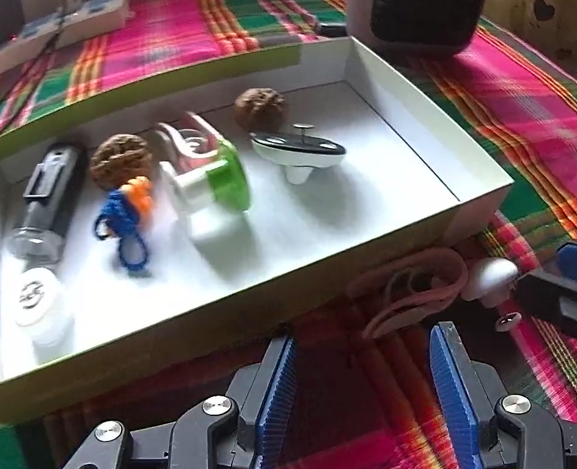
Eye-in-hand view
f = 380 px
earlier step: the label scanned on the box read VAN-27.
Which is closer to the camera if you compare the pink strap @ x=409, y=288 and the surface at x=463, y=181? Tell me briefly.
Pretty sure it's the pink strap @ x=409, y=288.
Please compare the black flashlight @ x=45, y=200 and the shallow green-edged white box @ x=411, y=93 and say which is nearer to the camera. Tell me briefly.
Closer: the black flashlight
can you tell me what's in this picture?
a shallow white-lined box holding small odds and ends like walnuts and a spinning-top-like object sits on a plaid cloth, with a pink looped item outside it near the gripper.
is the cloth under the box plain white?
no, it's a colorful plaid
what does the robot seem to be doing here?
sorting small items into a box
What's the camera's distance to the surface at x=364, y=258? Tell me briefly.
Approximately 12.8 cm.
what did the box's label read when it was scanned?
the box's label read VAN-27.
